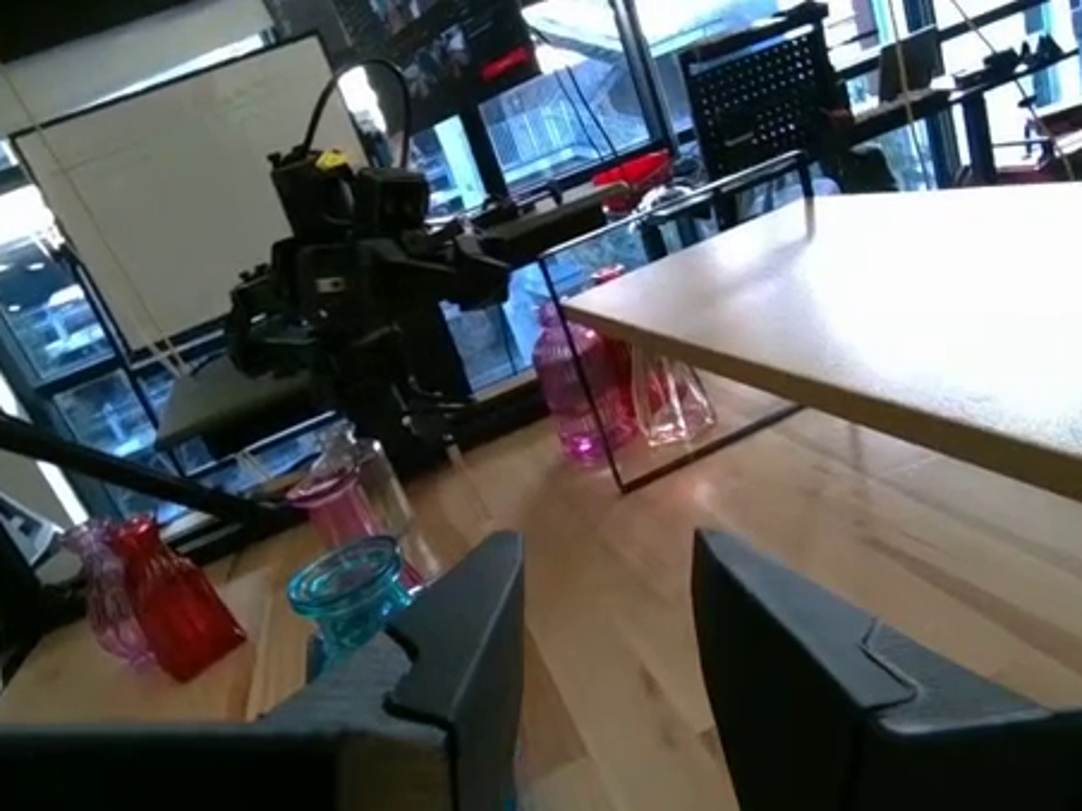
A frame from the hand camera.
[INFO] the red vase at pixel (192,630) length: 11.5 cm
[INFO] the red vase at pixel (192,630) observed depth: 53.8 cm
